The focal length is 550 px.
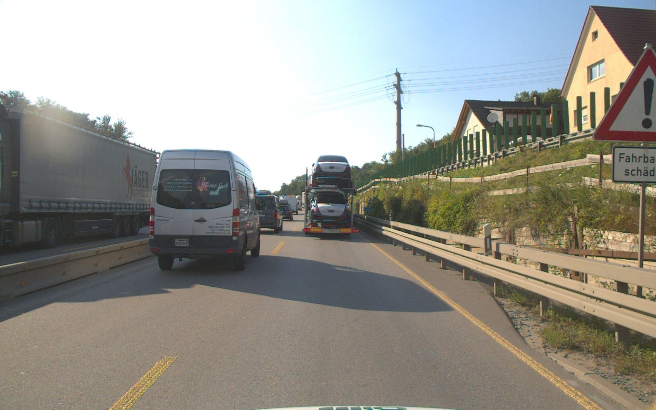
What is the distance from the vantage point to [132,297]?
912 centimetres

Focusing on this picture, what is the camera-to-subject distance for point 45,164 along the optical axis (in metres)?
17.3

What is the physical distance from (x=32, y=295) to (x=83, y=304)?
1.38 metres

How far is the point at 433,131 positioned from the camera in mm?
55495

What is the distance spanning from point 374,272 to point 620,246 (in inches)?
211

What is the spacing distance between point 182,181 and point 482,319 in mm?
6436

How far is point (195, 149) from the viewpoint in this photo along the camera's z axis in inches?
444

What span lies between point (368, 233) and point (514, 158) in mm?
9819

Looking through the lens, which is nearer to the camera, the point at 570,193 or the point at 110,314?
the point at 110,314

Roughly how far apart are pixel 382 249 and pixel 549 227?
828cm

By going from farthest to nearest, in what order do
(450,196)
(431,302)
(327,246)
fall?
(327,246), (450,196), (431,302)

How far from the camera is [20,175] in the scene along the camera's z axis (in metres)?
16.0

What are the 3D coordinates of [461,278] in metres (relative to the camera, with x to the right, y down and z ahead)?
(2.83, 1.62, 12.23)

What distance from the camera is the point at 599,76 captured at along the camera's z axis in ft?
129

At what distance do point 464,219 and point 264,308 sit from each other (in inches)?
422

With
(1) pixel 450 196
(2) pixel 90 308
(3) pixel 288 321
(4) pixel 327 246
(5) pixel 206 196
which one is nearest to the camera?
(3) pixel 288 321

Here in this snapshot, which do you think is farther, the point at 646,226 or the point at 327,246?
the point at 327,246

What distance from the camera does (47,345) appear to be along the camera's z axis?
592cm

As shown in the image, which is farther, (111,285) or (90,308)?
(111,285)

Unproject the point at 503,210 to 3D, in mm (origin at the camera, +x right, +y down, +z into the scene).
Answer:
(4534, 231, 14723)

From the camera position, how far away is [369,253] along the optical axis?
715 inches

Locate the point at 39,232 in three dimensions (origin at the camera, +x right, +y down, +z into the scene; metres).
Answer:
(-9.12, 0.91, 17.12)

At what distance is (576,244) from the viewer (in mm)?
10934
